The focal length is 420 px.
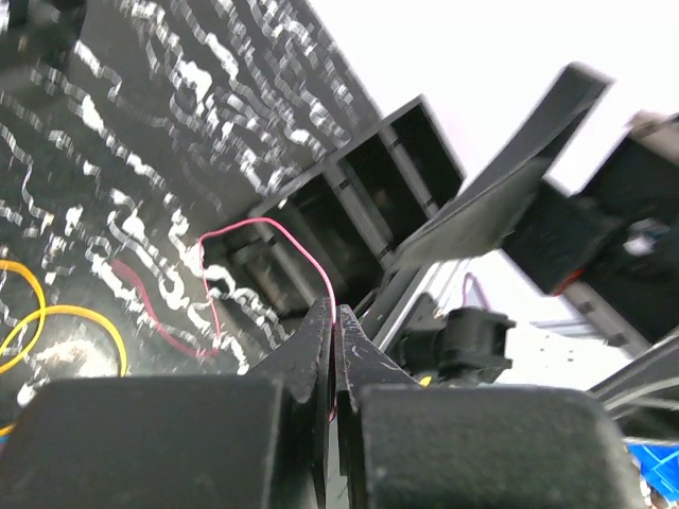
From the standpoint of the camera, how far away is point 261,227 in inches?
15.61

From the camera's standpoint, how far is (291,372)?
0.082m

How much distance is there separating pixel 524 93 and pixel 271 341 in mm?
491

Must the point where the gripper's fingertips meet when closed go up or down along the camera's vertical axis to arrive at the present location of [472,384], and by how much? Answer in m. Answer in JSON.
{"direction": "down", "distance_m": 0.121}

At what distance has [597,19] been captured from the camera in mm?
496

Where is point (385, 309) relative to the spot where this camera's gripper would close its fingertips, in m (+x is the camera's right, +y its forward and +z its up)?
(0.066, 0.442, -0.053)

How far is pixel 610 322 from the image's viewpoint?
0.196m

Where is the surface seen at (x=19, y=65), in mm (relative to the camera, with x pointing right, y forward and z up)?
(-273, 347, 164)

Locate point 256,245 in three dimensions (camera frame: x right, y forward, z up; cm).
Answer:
(-8.5, 41.6, 1.3)

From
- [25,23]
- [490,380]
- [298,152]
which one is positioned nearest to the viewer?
[25,23]

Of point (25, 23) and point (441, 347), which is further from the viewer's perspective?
point (441, 347)

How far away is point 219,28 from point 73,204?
27.9 cm

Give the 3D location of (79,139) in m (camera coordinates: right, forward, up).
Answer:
(-0.233, 0.365, 0.106)

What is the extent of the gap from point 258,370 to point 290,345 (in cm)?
1.6

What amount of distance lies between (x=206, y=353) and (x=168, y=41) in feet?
1.095

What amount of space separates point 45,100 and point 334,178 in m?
0.272

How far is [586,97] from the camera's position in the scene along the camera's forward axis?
0.177m

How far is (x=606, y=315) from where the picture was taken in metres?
0.198

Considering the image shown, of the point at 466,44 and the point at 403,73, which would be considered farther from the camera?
the point at 403,73

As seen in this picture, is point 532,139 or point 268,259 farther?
point 268,259

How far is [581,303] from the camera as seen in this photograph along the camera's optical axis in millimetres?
206

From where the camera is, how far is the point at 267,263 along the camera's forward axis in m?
0.426

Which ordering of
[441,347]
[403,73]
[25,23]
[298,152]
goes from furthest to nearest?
[403,73] > [298,152] > [441,347] > [25,23]

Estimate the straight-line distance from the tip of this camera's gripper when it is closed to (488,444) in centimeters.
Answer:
11.3

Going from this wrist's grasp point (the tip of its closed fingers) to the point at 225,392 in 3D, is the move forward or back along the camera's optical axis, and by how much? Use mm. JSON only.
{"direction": "back", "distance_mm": 111}

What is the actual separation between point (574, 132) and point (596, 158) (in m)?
0.487

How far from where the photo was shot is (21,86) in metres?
0.345
